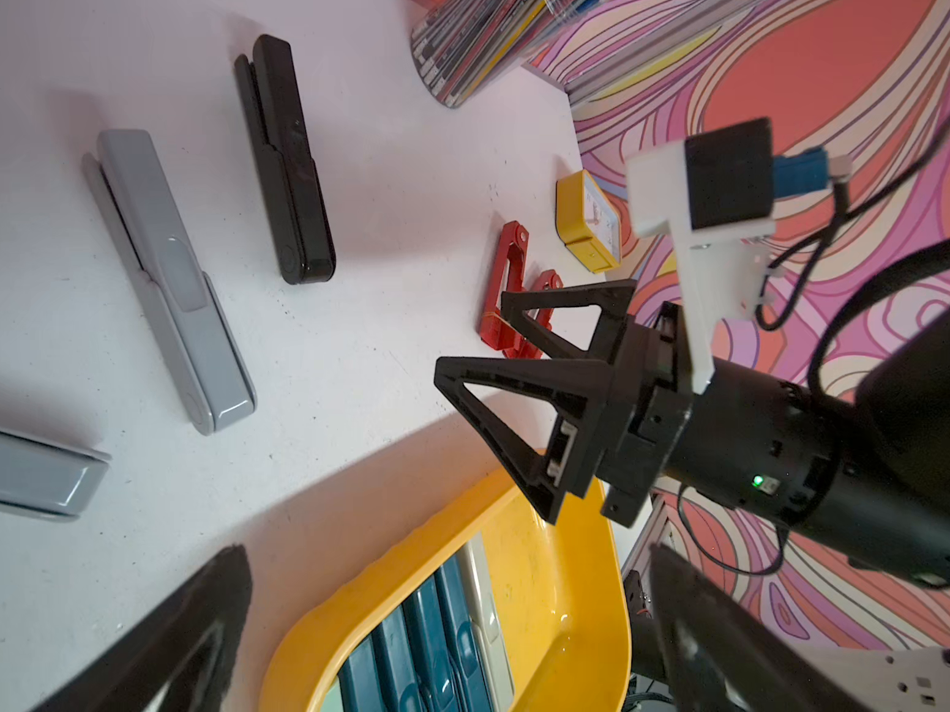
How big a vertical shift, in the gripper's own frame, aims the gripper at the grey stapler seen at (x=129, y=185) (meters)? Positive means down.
-0.061
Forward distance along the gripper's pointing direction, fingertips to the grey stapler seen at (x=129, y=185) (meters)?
0.137
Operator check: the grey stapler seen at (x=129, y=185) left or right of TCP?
left
